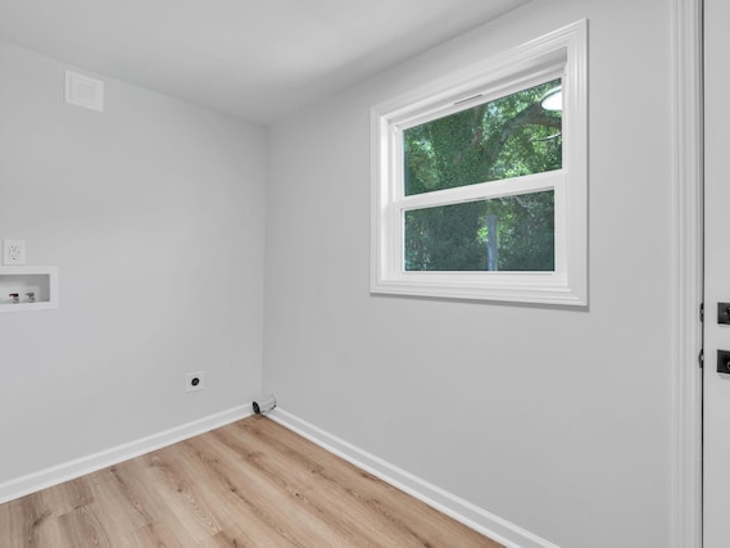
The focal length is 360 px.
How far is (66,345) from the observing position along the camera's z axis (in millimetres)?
1936

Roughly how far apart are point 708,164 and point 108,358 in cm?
289

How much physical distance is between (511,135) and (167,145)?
208cm

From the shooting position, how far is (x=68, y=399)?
1.95 metres

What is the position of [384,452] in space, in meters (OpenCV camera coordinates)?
(0.11, 1.02, 2.04)

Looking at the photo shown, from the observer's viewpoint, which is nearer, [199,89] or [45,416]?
[45,416]

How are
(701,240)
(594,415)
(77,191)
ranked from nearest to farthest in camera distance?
(701,240) → (594,415) → (77,191)

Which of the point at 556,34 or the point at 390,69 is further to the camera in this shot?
the point at 390,69

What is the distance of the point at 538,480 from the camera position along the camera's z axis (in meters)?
1.50

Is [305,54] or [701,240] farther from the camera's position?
[305,54]

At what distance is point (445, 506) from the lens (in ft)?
5.76

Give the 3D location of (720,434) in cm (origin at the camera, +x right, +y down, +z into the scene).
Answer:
(109, 49, 113)

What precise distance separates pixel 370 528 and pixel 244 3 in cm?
238

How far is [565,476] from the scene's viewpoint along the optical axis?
143 centimetres

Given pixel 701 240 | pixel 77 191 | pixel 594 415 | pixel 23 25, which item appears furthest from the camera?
pixel 77 191

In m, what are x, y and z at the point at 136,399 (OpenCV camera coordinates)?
(-1.44, 0.79, 2.22)

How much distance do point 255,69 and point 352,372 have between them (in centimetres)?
187

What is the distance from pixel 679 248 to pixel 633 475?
797 millimetres

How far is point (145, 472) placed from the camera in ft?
6.58

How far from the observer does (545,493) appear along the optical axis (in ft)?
4.84

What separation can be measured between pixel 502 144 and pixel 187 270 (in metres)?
2.09

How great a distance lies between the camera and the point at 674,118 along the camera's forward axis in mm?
1185

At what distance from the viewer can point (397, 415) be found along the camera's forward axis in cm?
199
